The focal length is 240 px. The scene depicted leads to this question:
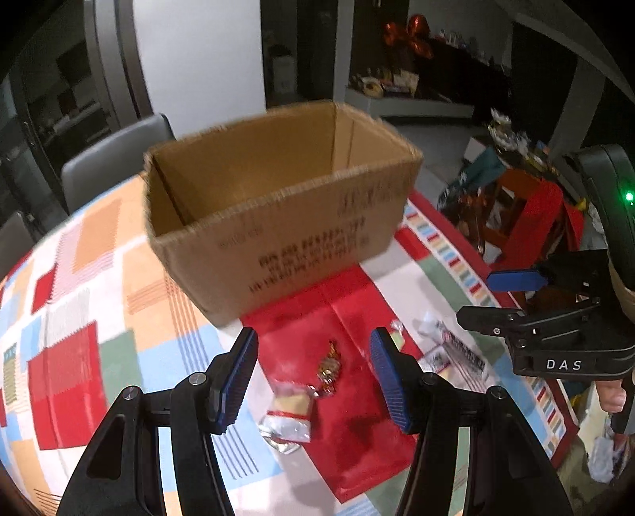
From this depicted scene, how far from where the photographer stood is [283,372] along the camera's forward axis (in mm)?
229

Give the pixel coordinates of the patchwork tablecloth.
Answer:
(79,318)

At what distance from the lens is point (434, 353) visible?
235 mm

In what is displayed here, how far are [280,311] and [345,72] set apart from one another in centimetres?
258.1

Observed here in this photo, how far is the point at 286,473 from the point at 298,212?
23.3 centimetres

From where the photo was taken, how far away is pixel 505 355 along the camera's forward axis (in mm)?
230

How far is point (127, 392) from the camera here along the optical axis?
62 millimetres

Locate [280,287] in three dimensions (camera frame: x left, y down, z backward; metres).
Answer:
(0.034, 0.018, -0.245)

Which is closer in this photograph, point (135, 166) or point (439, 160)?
point (135, 166)

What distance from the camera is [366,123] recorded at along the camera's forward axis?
0.23 meters

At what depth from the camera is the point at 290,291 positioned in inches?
10.40

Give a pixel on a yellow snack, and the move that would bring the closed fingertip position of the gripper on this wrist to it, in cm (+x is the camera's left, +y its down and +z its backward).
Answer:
(288, 413), offset (2.3, 9.4, -6.1)

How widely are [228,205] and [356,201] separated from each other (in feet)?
0.61

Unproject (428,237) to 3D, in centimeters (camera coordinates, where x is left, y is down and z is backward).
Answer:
(-16.8, -4.7, -33.3)

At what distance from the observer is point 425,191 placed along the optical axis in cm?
156.8

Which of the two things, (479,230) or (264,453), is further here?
(479,230)

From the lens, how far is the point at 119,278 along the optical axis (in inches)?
11.08

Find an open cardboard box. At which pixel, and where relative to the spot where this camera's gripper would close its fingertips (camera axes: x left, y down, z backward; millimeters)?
(278,214), offset (24, -72, -29)

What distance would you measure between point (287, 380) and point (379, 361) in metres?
0.15

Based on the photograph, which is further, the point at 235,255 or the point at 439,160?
the point at 439,160

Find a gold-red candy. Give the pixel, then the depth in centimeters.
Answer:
(328, 367), 21.9 centimeters
